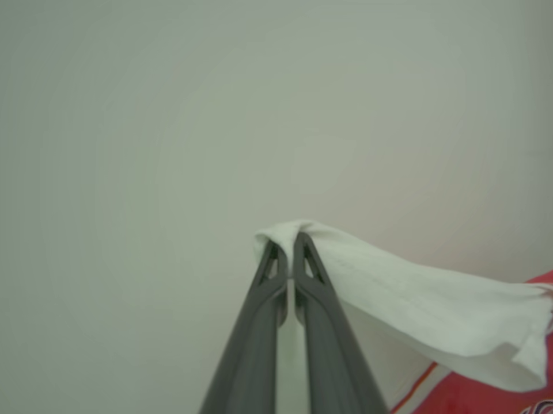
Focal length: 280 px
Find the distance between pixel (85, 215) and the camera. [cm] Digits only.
27.1
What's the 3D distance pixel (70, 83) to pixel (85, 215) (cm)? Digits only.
12.5
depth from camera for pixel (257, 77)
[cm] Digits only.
30.7
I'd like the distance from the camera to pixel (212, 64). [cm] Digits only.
29.3
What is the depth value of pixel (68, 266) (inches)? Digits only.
10.7
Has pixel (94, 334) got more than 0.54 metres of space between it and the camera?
No
